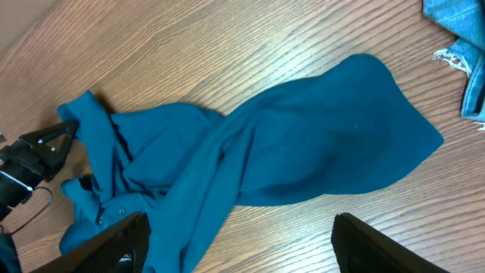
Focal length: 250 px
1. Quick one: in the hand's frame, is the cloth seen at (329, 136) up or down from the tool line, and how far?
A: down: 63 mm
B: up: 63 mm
A
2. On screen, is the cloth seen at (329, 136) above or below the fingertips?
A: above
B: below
A
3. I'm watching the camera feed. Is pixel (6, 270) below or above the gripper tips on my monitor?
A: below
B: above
A
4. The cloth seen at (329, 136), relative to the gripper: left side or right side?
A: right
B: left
A
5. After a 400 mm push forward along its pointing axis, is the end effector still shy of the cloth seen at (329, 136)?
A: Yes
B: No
B
